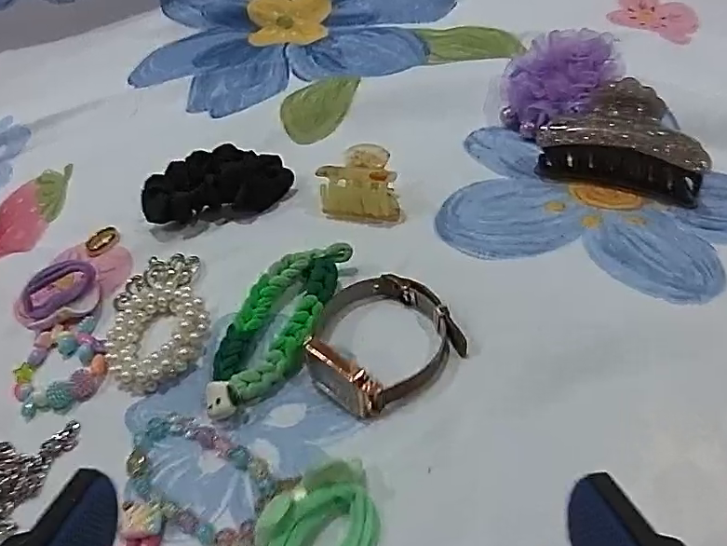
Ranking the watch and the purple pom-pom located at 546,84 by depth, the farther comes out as the purple pom-pom.
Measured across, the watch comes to 6.3cm.
